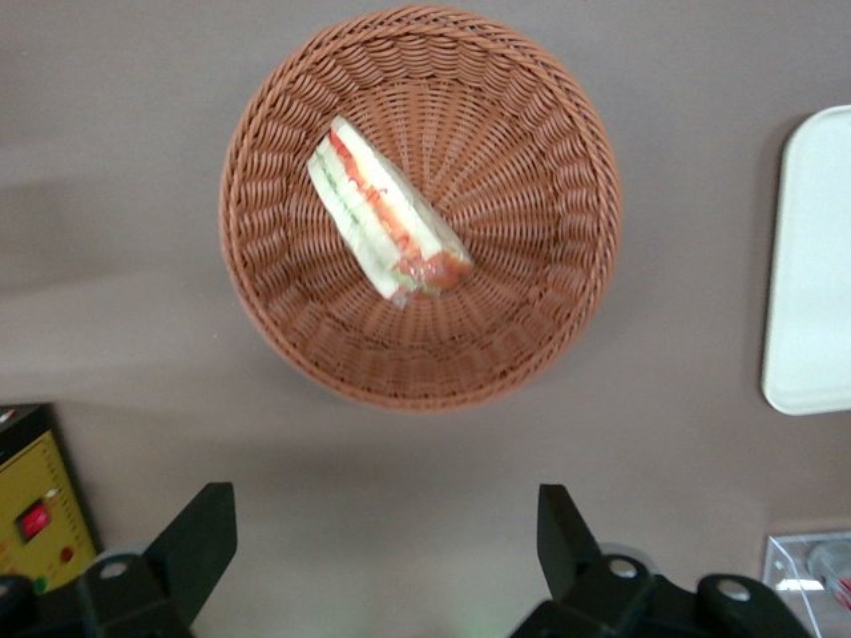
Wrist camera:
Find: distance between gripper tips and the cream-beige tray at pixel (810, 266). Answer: 17.7 inches.
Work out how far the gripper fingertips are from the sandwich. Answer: 7.8 inches.
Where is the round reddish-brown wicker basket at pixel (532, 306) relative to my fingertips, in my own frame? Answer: Right by 3.9 inches; up by 0.9 inches; forward by 10.7 inches.
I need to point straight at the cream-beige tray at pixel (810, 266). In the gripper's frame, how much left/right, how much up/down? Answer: Right by 13.4 inches; up by 2.2 inches.
